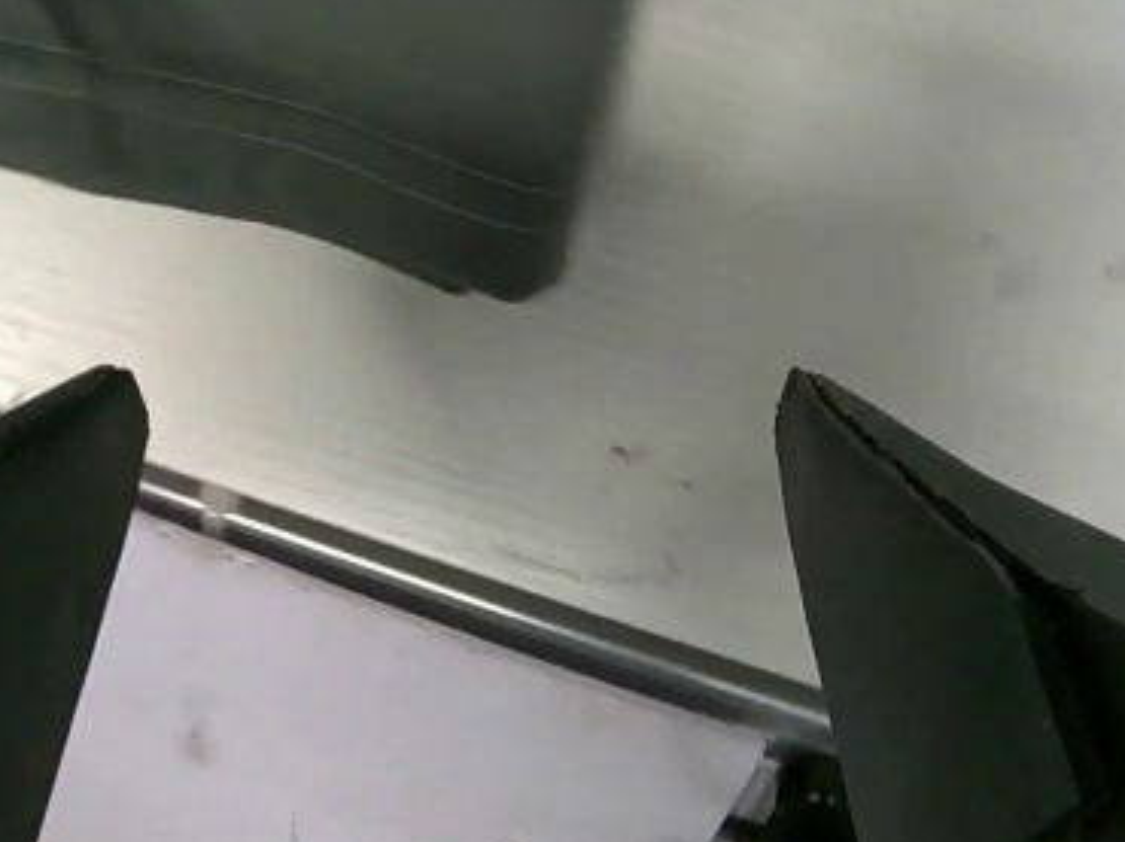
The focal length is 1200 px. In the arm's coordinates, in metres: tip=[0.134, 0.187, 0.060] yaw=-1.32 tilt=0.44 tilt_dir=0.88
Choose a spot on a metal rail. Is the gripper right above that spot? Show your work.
Metal rail: at (448, 572)
Where the gripper would land: (553, 219)
Offset right in the picture ≈ -0.021 m
Offset up in the picture ≈ -0.085 m
Picture right, in the arm's axes = (cos(yaw), sin(yaw)) = (cos(-1.32), sin(-1.32)) = (0.248, -0.969)
Picture up, in the arm's axes = (-sin(yaw), cos(yaw)) = (0.969, 0.248)
Move = offset right × picture right + offset up × picture up = -0.021 × (0.248, -0.969) + (-0.085) × (0.969, 0.248) = (-0.088, -0.001) m
New position = tip + move = (0.134, 0.187) + (-0.088, -0.001) = (0.046, 0.186) m
Distance to move = √((-0.088)² + (-0.001)²) = 0.088 m
Lined up (within 0.02 m)? 0.088 ≥ 0.02, so no
